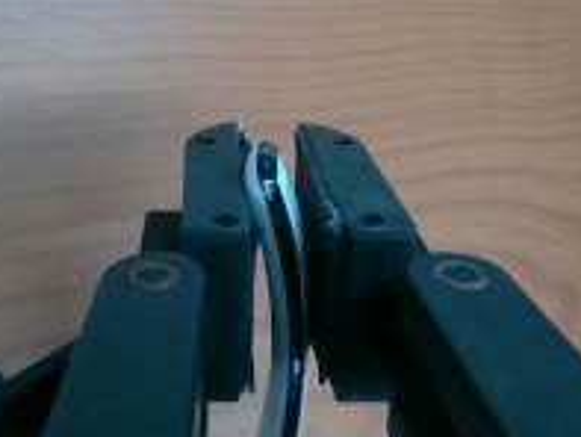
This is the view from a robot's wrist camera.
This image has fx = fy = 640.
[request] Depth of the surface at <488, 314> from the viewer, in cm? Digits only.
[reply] 6.9
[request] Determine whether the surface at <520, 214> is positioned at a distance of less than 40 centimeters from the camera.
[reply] Yes.
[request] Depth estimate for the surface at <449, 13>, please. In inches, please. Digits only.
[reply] 8.0
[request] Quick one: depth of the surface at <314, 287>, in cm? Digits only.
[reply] 9.0
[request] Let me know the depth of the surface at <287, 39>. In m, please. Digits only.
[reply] 0.152
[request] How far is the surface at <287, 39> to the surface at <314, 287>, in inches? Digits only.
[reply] 3.2
